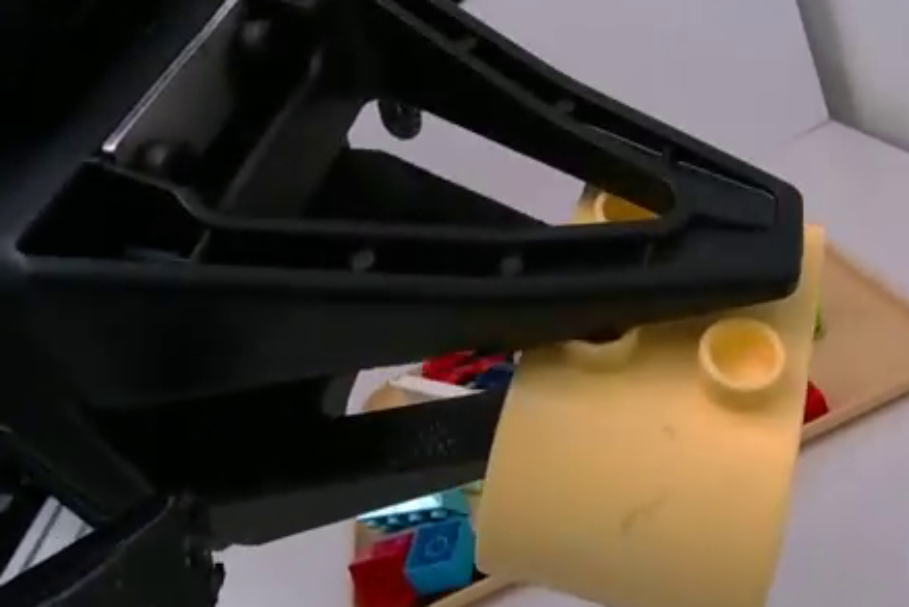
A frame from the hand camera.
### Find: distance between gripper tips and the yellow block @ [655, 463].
~17 millimeters.

